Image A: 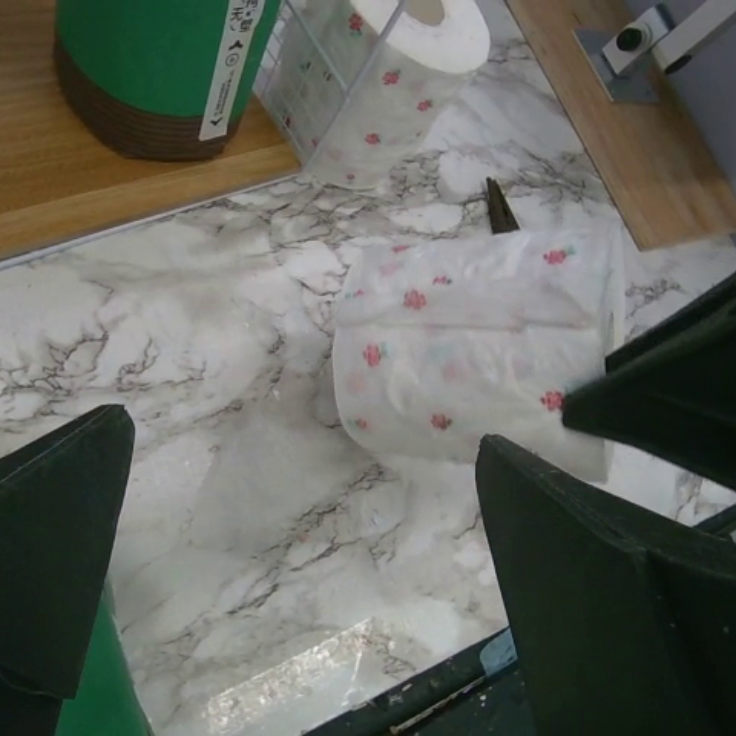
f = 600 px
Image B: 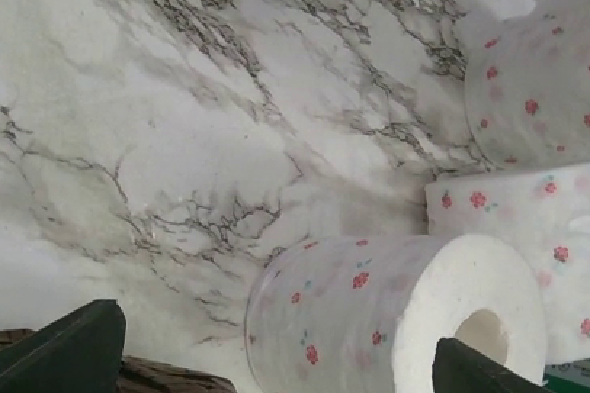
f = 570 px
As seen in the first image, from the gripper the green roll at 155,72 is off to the left.
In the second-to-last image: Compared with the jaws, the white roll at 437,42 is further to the right in the image.
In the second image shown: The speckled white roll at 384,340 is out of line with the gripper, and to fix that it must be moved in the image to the left.
